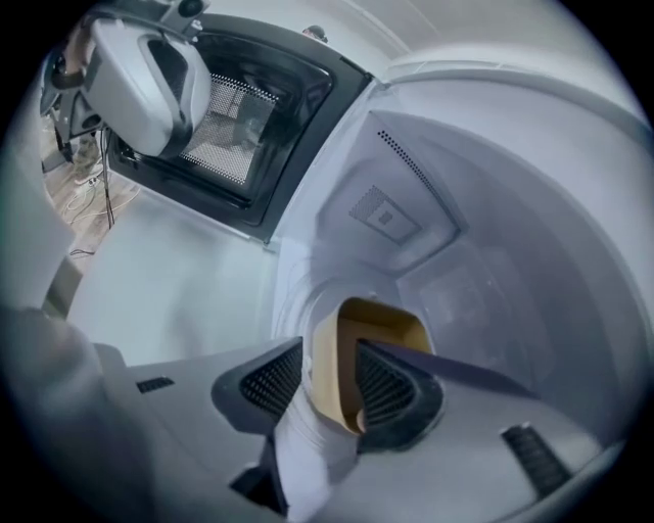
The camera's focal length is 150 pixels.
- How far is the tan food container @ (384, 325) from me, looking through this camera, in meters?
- 0.183 meters.
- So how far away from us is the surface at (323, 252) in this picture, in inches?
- 9.1 inches.
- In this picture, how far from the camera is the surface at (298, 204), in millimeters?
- 174 millimeters.
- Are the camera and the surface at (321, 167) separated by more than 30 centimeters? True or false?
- False.
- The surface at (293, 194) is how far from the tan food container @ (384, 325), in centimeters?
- 19.7 centimeters.
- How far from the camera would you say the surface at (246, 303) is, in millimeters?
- 176 millimeters.
